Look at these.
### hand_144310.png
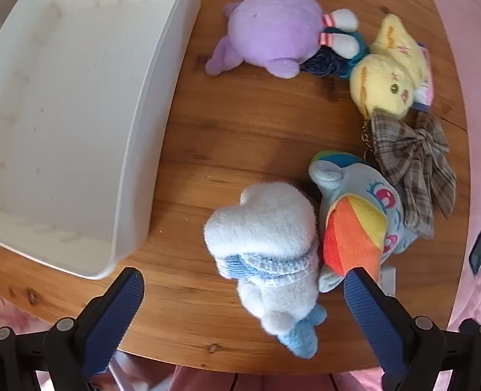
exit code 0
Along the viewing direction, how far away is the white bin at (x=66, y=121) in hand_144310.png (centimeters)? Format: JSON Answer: {"result_cm": 24.8}
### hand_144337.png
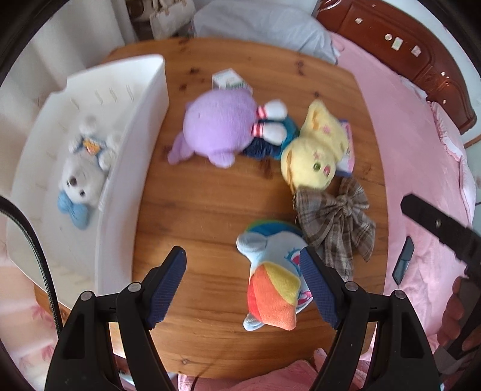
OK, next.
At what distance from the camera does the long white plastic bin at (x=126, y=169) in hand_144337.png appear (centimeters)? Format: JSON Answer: {"result_cm": 15.8}
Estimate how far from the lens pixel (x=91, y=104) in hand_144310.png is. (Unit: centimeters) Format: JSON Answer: {"result_cm": 24.9}
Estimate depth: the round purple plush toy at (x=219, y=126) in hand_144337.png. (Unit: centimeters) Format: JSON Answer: {"result_cm": 19.1}
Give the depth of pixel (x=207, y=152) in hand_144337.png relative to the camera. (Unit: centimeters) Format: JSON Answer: {"result_cm": 20.6}
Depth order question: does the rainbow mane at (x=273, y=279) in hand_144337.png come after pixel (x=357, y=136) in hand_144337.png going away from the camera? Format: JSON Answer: {"result": false}
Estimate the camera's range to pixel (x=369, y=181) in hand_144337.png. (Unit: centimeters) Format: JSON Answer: {"result_cm": 28.0}
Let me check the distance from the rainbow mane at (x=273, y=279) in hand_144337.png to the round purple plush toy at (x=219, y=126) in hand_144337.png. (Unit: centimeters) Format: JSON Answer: {"result_cm": 16.2}
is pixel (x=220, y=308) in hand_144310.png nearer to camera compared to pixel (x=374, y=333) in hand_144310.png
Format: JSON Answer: {"result": false}
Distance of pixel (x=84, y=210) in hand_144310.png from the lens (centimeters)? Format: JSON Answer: {"result_cm": 24.6}
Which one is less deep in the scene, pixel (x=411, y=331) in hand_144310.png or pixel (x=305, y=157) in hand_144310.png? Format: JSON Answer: {"result": "pixel (x=411, y=331) in hand_144310.png"}
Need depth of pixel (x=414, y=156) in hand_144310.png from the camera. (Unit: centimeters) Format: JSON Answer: {"result_cm": 20.2}
